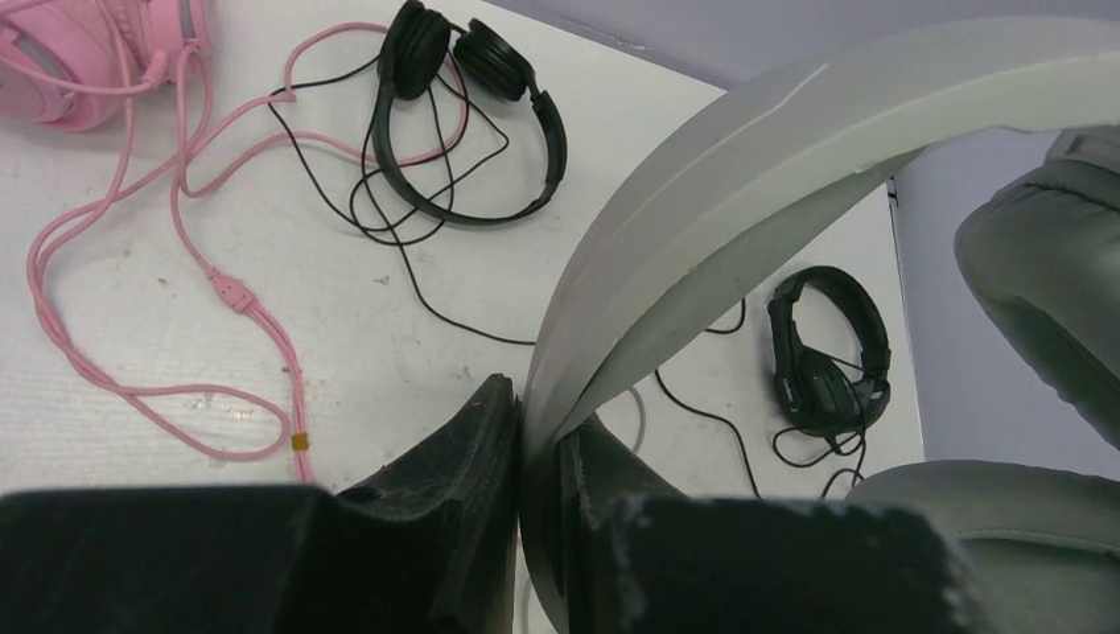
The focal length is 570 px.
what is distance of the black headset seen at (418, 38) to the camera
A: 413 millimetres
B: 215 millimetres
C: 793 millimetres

A

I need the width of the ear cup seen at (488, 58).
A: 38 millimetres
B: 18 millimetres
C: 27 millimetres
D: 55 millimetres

A

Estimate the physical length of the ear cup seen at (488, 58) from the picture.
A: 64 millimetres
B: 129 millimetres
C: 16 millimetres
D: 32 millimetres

A

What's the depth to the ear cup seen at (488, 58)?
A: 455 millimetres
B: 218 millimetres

A

